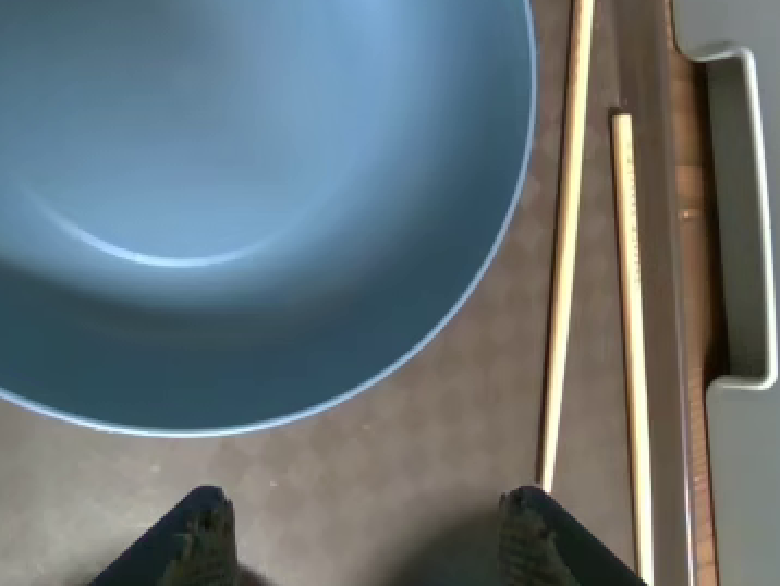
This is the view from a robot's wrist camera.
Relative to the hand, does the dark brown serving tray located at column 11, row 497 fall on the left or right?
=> left
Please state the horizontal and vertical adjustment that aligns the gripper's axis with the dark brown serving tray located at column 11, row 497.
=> left 101 mm, down 76 mm
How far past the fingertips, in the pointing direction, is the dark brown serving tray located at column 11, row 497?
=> 84 mm
